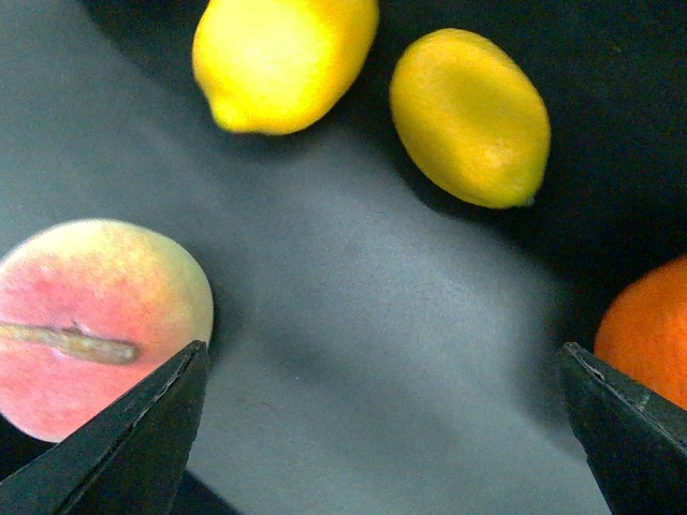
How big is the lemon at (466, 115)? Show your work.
True size ≈ 7.7 cm
Edges: (404, 53), (539, 188)
Apparent size = √((539 − 404)² + (188 − 53)²) = 191 px
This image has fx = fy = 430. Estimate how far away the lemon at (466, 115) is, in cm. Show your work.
Depth = focal length × true size / apparent size = 430 × 7.7 / 191 = 17.3 cm
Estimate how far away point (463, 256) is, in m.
0.194
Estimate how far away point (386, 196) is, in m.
0.197
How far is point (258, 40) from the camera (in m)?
0.157
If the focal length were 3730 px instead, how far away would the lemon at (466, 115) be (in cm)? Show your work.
Depth = focal length × true size / apparent size = 3730 × 7.7 / 191 = 150.4 cm
